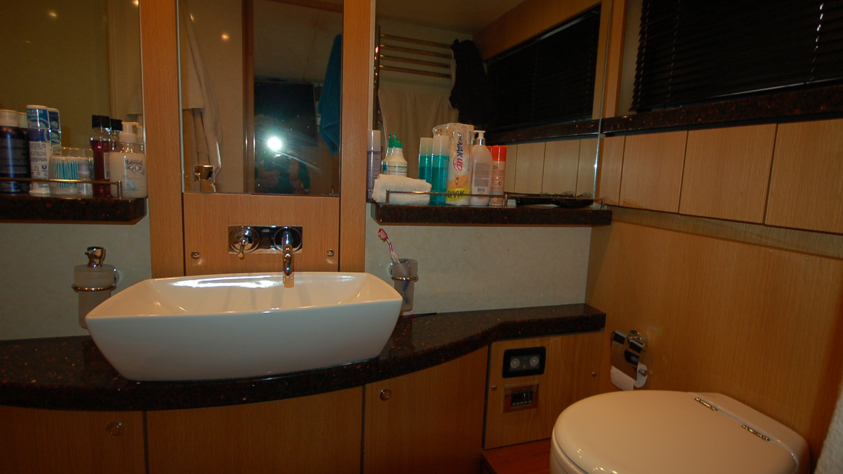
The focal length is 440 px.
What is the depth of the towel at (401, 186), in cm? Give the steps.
Edge pixels: (374, 185), (430, 191)
Physical size ≈ 14.8 cm
Size in the image = sqrt((430 - 374)^2 + (191 - 185)^2) = 56 px
Distance = focal length * physical size / size in the image = 440 * 14.8 / 56 = 116.3 cm
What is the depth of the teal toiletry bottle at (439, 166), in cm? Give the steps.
Edge pixels: (442, 135), (438, 205)
Physical size ≈ 18.7 cm
Size in the image = sqrt((442 - 438)^2 + (205 - 135)^2) = 70 px
Distance = focal length * physical size / size in the image = 440 * 18.7 / 70 = 117.5 cm
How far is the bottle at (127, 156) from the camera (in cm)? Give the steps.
Edge pixels: (126, 122), (128, 198)
Physical size ≈ 16.0 cm
Size in the image = sqrt((128 - 126)^2 + (198 - 122)^2) = 76 px
Distance = focal length * physical size / size in the image = 440 * 16.0 / 76 = 92.6 cm
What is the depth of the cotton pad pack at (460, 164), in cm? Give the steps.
Edge pixels: (459, 123), (457, 205)
Physical size ≈ 22.6 cm
Size in the image = sqrt((459 - 457)^2 + (205 - 123)^2) = 82 px
Distance = focal length * physical size / size in the image = 440 * 22.6 / 82 = 121.3 cm
